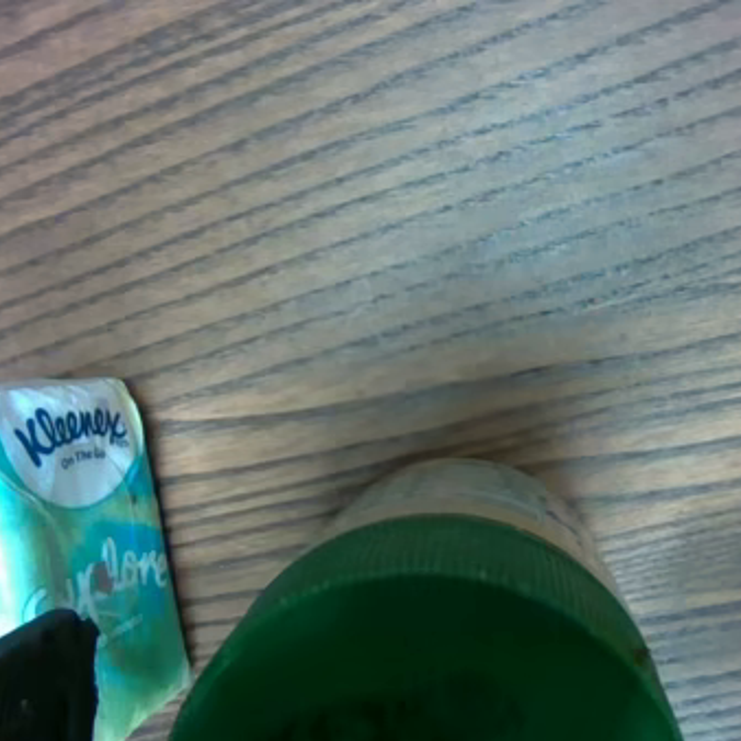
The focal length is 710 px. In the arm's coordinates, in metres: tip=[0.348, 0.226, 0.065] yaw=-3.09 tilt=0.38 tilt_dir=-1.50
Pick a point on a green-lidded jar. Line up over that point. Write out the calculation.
Green-lidded jar: pixel (428, 665)
Going straight down, the gripper lands at: (467, 652)
Offset right in the picture: about -0.005 m
Offset up in the picture: about 0.005 m
Picture right, in the arm's axes = (cos(yaw), sin(yaw)) = (cos(-3.09), sin(-3.09)) = (-0.999, -0.052)
Picture up, in the arm's axes = (-sin(yaw), cos(yaw)) = (0.052, -0.999)
Move = offset right * picture right + offset up * picture up = -0.005 * (-0.999, -0.052) + 0.005 * (0.052, -0.999) = (0.005, -0.005) m
Target = tip + move = (0.348, 0.226) + (0.005, -0.005) = (0.353, 0.221) m
Distance to move = sqrt(0.005^2 + (-0.005)^2) = 0.007 m
Already lined up (within 0.02 m)? 0.007 < 0.02, so yes
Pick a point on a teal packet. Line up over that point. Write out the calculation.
Teal packet: pixel (1, 479)
Going straight down, the gripper lands at: (467, 652)
Offset right in the picture: about -0.082 m
Offset up in the picture: about 0.018 m
Picture right, in the arm's axes = (cos(yaw), sin(yaw)) = (cos(-3.09), sin(-3.09)) = (-0.999, -0.052)
Picture up, in the arm's axes = (-sin(yaw), cos(yaw)) = (0.052, -0.999)
Move = offset right * picture right + offset up * picture up = -0.082 * (-0.999, -0.052) + 0.018 * (0.052, -0.999) = (0.083, -0.014) m
Target = tip + move = (0.348, 0.226) + (0.083, -0.014) = (0.431, 0.212) m
Distance to move = sqrt(0.083^2 + (-0.014)^2) = 0.084 m
Already lined up (within 0.02 m)? 0.084 >= 0.02, so no
